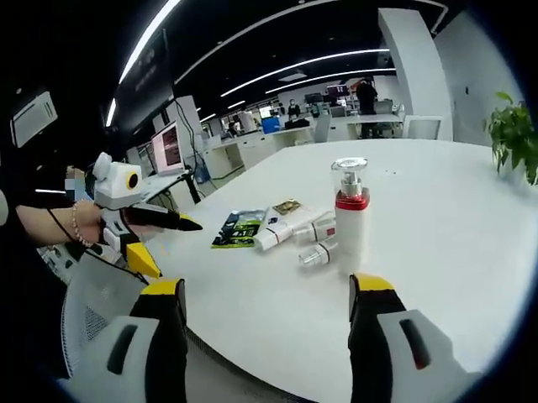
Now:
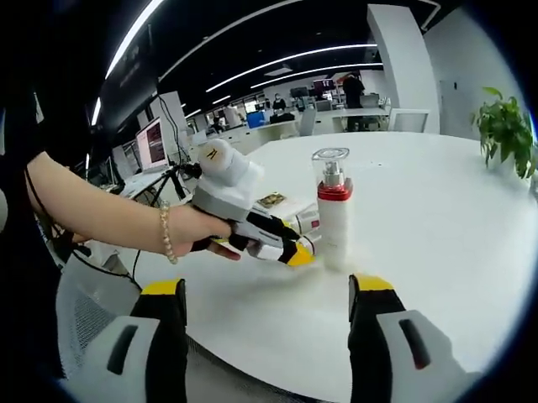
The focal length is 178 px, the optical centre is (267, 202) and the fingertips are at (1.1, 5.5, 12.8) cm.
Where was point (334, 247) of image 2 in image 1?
[349, 255]
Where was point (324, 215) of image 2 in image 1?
[341, 224]
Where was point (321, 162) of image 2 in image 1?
[340, 172]
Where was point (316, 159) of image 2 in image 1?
[335, 168]
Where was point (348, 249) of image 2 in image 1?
[363, 258]
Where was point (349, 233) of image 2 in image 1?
[365, 242]
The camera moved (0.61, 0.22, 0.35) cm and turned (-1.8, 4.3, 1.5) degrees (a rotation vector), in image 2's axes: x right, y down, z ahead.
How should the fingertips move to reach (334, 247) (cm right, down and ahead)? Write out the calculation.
Same point in image 1: (349, 255)
Lens distortion: too large to triangulate
Depth by eye ≈ 21.3 cm
Right of the camera ≈ 8.7 cm
Down from the camera ≈ 5.8 cm
Offset = (right, down, depth) - fingertips = (8.7, 5.8, 21.3) - (1.1, 5.5, 12.8) = (7.6, 0.3, 8.5) cm
Is that point where the fingertips would close? no
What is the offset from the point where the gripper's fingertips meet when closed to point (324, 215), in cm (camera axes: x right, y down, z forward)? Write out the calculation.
Same point in image 1: (341, 224)
Lens distortion: small
Corrected for the turn = (341, 224) rotated by (1.8, -4.3, -1.5) degrees = (326, 216)
Shift in x = 326 - 324 = 2 px, too small to triangulate
Depth by eye ≈ 19.8 cm
Right of the camera ≈ 6.7 cm
Down from the camera ≈ 1.5 cm
Offset = (right, down, depth) - fingertips = (6.7, 1.5, 19.8) - (1.1, 5.5, 12.8) = (5.6, -4.0, 7.0) cm
Is that point where the fingertips would close? no
